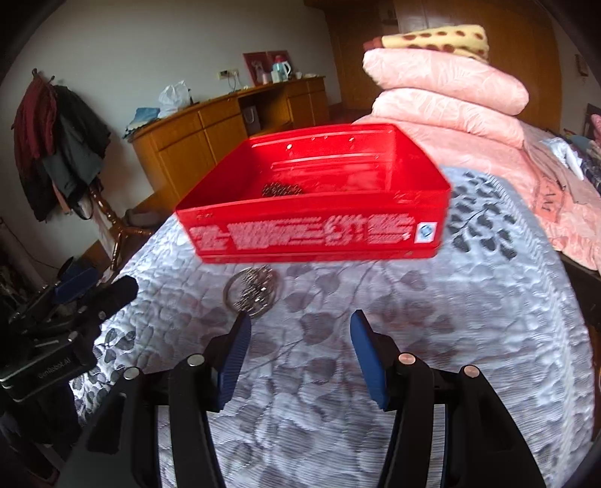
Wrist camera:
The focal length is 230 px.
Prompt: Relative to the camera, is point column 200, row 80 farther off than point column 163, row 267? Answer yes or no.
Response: Yes

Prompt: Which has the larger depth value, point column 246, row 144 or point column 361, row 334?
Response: Point column 246, row 144 is the farther one.

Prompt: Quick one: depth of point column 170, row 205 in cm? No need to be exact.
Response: The camera is 157 centimeters from point column 170, row 205.

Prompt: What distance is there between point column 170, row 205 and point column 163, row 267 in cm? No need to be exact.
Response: Roughly 162 centimeters.

